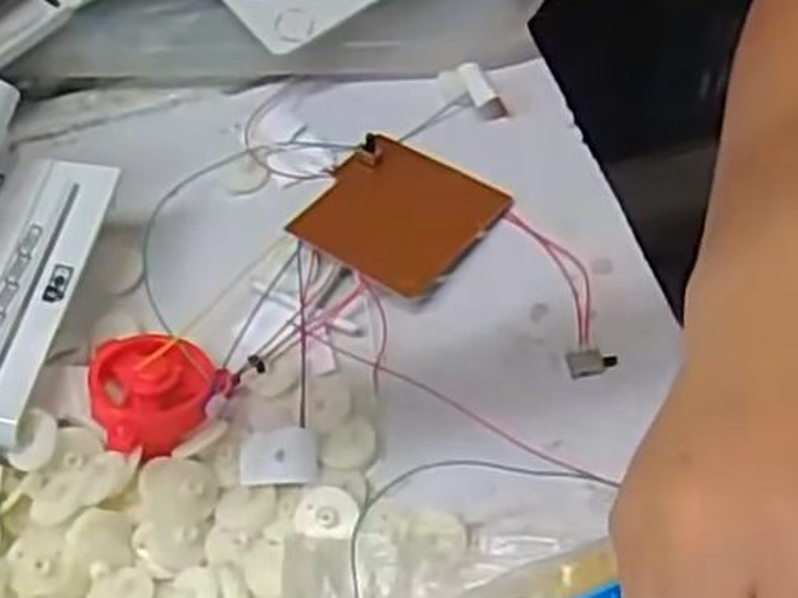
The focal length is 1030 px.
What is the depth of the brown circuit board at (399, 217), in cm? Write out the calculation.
Endpoints: (287, 231), (511, 200)
True size ≈ 9.7 cm
Size in the image = √((511 - 287)² + (231 - 200)²) = 226 px
Depth = focal length × true size / size in the image = 1030 × 9.7 / 226 = 44.2 cm
